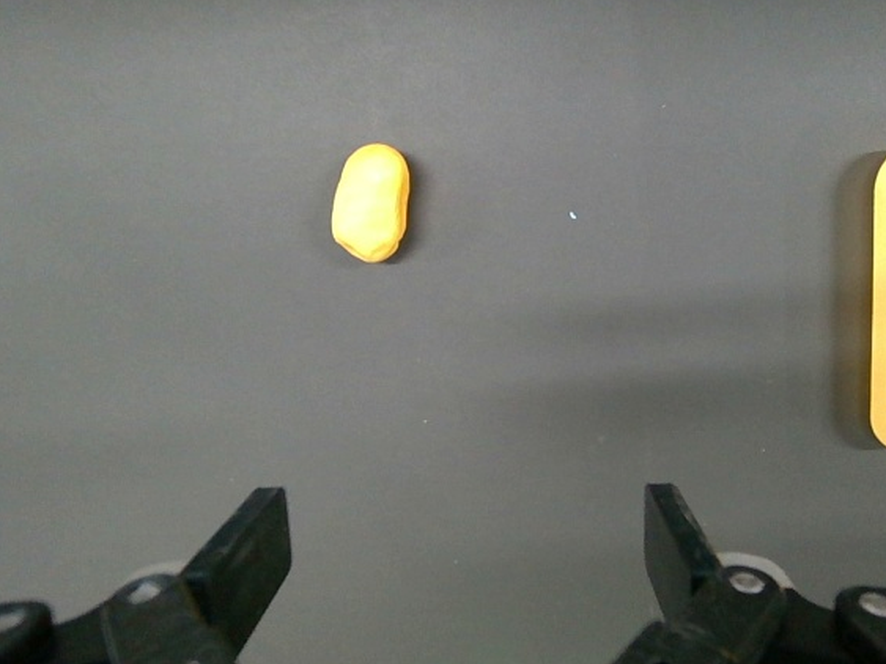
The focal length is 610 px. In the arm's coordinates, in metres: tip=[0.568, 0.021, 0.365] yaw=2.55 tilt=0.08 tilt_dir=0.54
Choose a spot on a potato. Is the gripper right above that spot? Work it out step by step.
Potato: pixel (372, 203)
Where the gripper would land: (509, 298)
Gap right in the picture ≈ -0.102 m
Gap up in the picture ≈ 0.084 m
Picture right, in the arm's axes = (cos(yaw), sin(yaw)) = (cos(2.55), sin(2.55)) = (-0.830, 0.558)
Picture up, in the arm's axes = (-sin(yaw), cos(yaw)) = (-0.558, -0.830)
Move = gap right * picture right + gap up * picture up = -0.102 * (-0.830, 0.558) + 0.084 * (-0.558, -0.830) = (0.038, -0.127) m
Target = tip + move = (0.568, 0.021) + (0.038, -0.127) = (0.606, -0.106) m
Distance to move = sqrt(0.038^2 + (-0.127)^2) = 0.133 m
Lined up (within 0.02 m)? 0.133 >= 0.02, so no
